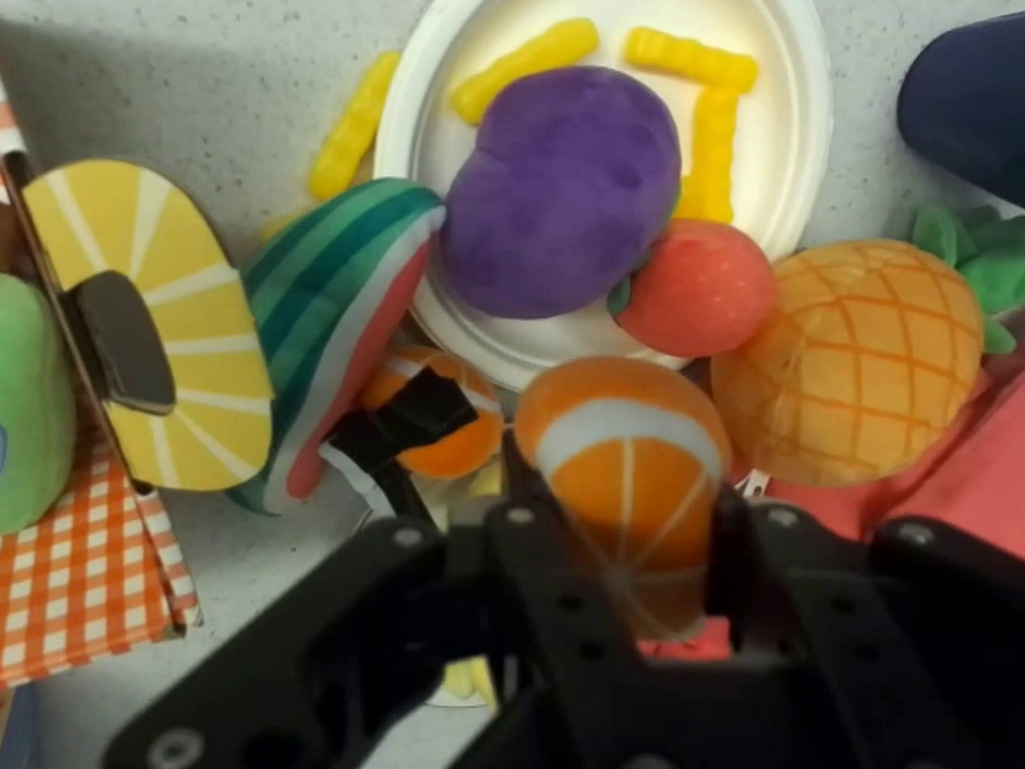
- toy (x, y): (627,427)
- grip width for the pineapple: 2.8 inches.
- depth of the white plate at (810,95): 11.4 inches.
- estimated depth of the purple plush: 9.1 inches.
